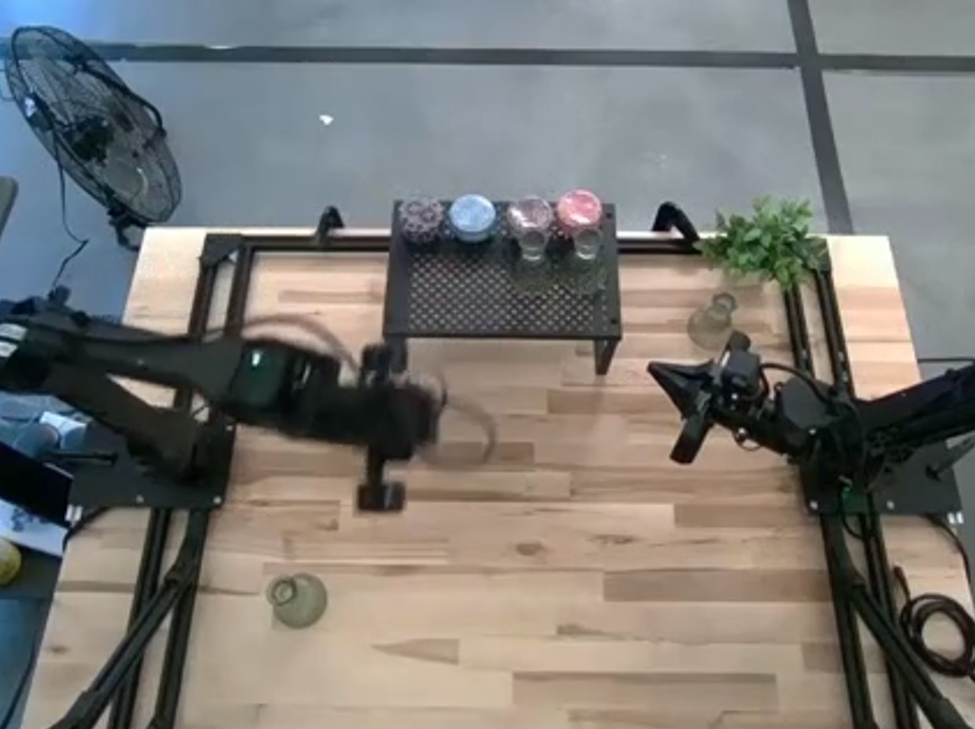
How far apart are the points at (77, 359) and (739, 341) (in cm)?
73.1
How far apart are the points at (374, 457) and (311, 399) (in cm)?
14.1
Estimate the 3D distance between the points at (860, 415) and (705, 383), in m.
0.18
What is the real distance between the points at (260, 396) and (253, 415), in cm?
1.8
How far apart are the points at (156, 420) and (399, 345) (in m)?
0.33
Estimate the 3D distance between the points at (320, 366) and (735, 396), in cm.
46.1
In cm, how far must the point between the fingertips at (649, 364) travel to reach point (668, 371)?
2.7
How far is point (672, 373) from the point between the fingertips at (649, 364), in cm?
3.4
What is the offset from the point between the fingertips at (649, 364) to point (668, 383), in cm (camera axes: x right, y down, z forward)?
2.0, 2.3, -1.6
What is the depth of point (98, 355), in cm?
62.5
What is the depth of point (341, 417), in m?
0.64
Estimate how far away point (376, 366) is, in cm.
77.9
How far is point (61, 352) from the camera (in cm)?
62.6
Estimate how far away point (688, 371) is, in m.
0.92
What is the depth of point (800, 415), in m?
0.80
